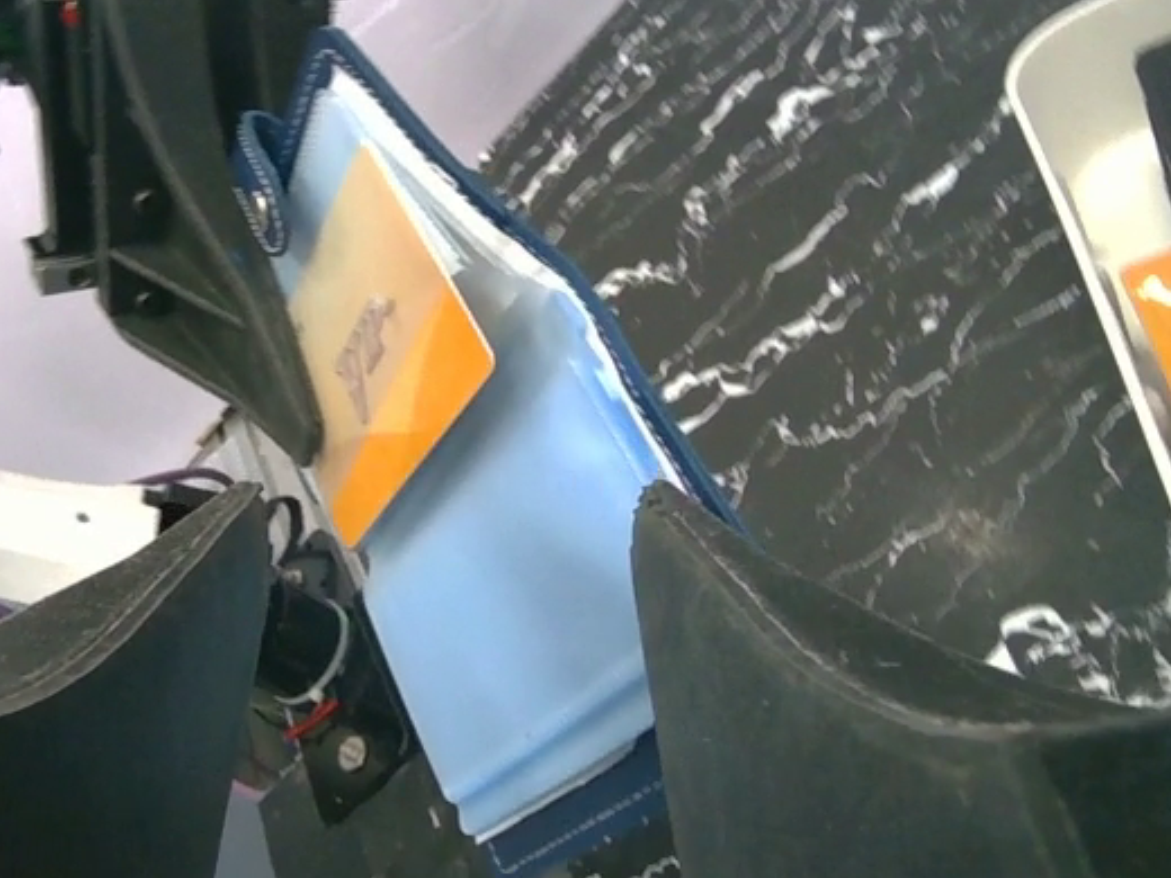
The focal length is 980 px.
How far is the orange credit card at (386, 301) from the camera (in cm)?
19.4
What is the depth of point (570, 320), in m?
0.173
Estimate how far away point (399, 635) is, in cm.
22.2
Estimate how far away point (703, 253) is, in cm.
57.3
